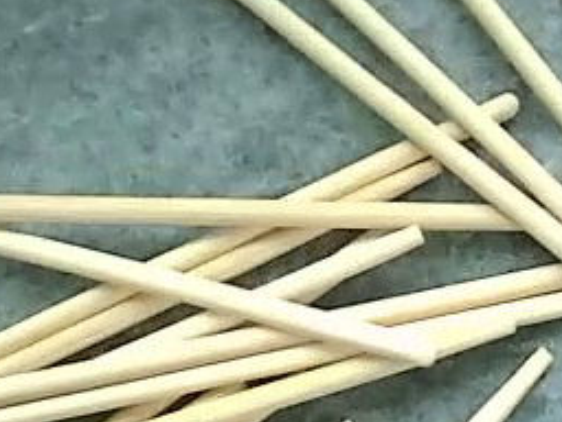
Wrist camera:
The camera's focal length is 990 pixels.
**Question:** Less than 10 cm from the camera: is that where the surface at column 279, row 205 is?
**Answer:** No.

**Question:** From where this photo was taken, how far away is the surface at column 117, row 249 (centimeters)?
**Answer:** Around 22.8 cm.

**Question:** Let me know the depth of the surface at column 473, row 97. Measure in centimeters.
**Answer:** About 22.0 cm from the camera.

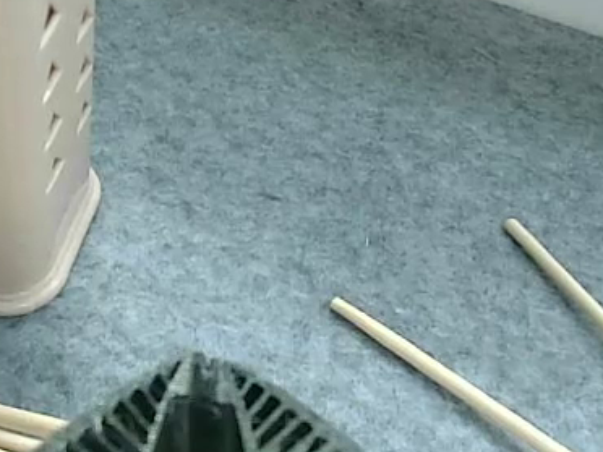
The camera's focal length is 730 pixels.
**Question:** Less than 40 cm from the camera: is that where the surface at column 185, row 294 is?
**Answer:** Yes.

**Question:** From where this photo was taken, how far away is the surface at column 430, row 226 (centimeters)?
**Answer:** Around 28.8 cm.

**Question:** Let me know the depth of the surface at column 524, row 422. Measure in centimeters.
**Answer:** About 23.6 cm from the camera.

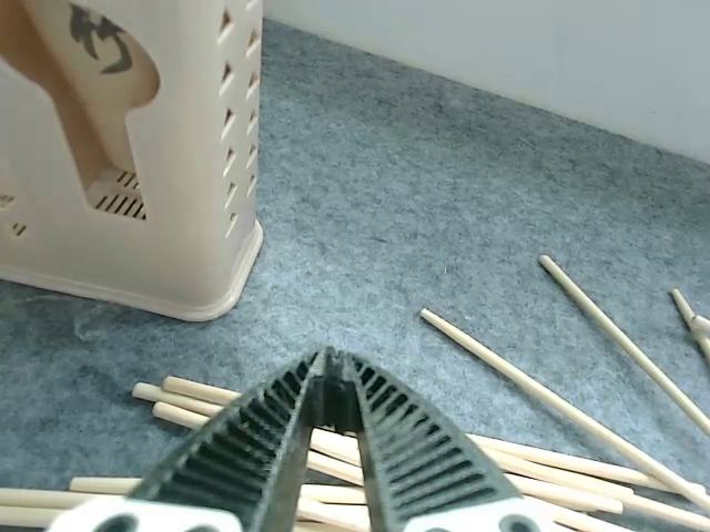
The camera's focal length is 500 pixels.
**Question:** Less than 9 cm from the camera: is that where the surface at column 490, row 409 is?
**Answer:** No.

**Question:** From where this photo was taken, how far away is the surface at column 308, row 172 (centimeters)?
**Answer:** Around 30.9 cm.

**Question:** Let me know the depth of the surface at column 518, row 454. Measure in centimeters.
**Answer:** About 20.2 cm from the camera.

